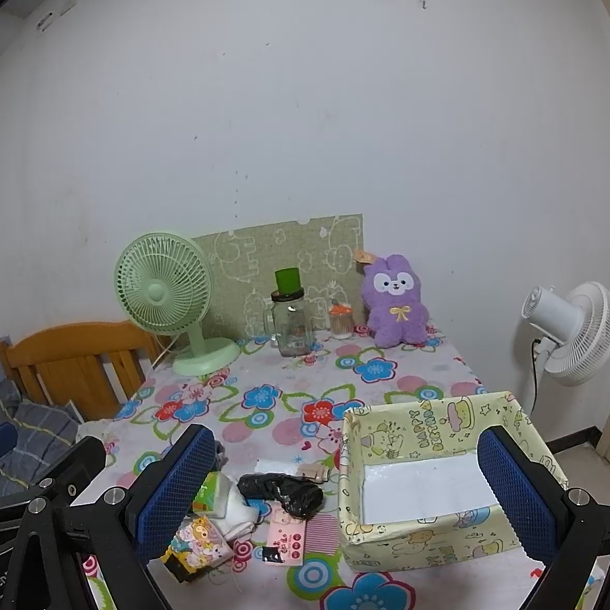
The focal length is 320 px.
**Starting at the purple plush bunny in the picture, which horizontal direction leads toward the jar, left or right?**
left

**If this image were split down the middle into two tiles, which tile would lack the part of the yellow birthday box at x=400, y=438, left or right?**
left

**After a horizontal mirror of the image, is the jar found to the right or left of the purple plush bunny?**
right

